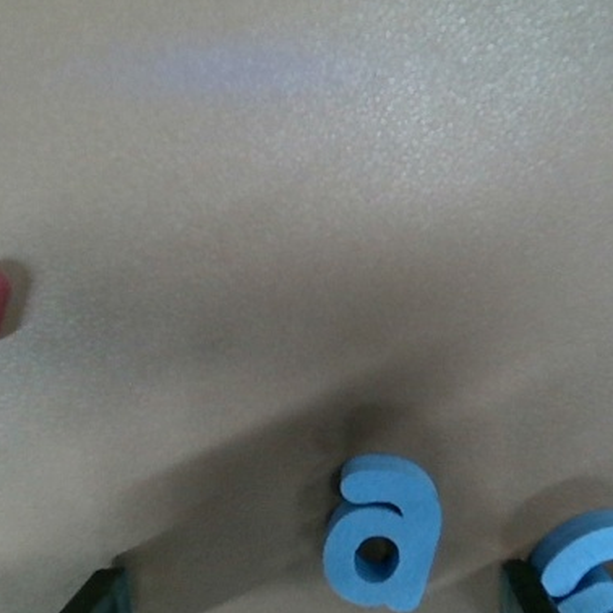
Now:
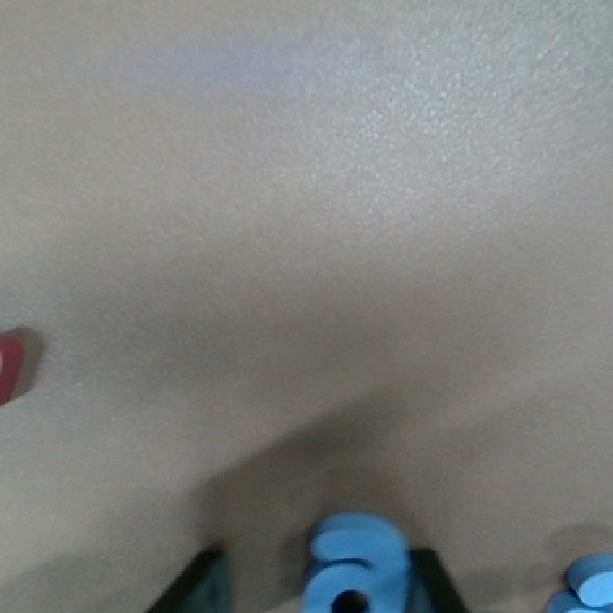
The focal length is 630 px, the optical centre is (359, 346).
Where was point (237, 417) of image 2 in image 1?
[243, 354]
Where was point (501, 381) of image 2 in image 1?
[530, 310]
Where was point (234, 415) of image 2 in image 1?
[239, 352]
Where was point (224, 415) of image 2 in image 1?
[228, 352]
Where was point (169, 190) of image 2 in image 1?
[162, 102]
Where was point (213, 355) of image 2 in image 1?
[215, 286]
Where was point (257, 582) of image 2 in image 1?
[268, 533]
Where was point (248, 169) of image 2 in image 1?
[248, 76]
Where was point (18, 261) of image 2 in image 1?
[0, 186]
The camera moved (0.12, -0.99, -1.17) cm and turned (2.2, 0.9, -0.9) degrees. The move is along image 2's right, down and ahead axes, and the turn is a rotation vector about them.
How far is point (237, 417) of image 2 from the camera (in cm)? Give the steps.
In image 1: (243, 354)
Lens distortion: small
Without the rotation = (243, 354) rotated by (-2.2, -0.9, 0.9) degrees = (232, 376)
Disparity in y = 376 - 417 = -41 px
Pixels from centre = 376 - 346 = 30 px
Depth = (focal length * move down - pixels from centre * move ahead) / disparity = (630 * (-0.99) - 30 * (-1.17)) / (-41) = (-623.7 - (-35.1)) / (-41) = -588.6 / (-41) = 14.4 cm
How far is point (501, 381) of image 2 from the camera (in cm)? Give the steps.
In image 1: (530, 310)
Lens distortion: small
Without the rotation = (530, 310) rotated by (-2.2, -0.9, 0.9) degrees = (520, 337)
Disparity in y = 337 - 381 = -44 px
Pixels from centre = 337 - 346 = -9 px
Depth = (focal length * move down - pixels from centre * move ahead) / disparity = (630 * (-0.99) - (-9) * (-1.17)) / (-44) = (-623.7 - 10.53) / (-44) = -634.23 / (-44) = 14.4 cm
